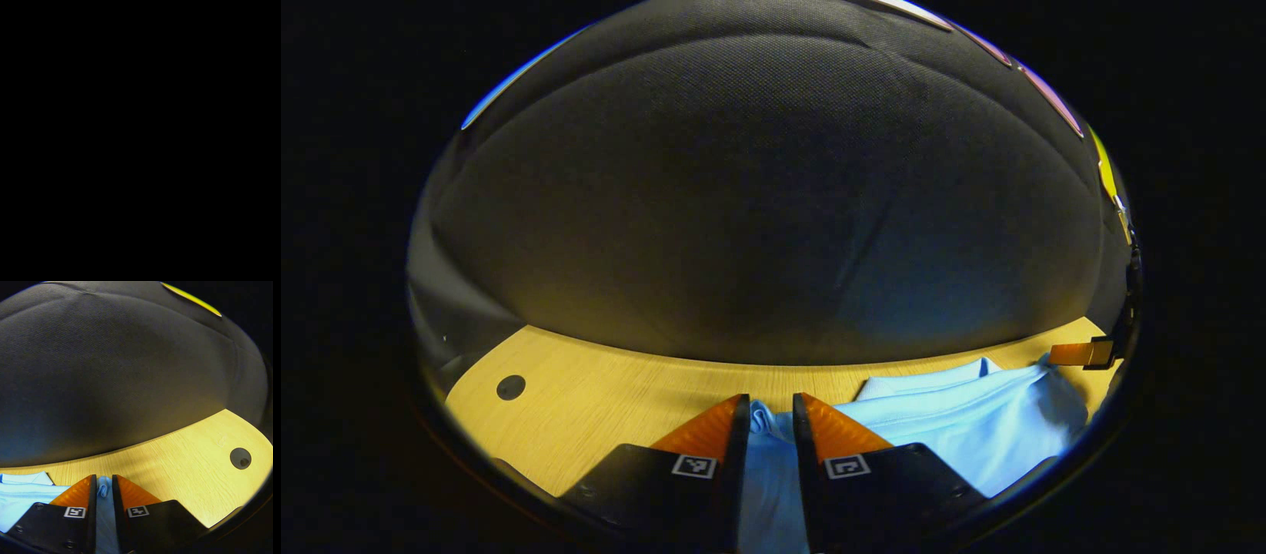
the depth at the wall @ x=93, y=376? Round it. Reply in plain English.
10 cm or so.
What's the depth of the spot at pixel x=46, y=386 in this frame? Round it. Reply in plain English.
Approximately 9 cm.
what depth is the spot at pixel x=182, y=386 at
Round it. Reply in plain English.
Depth: 16 cm.
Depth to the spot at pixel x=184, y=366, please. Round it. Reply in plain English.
It's 14 cm away.
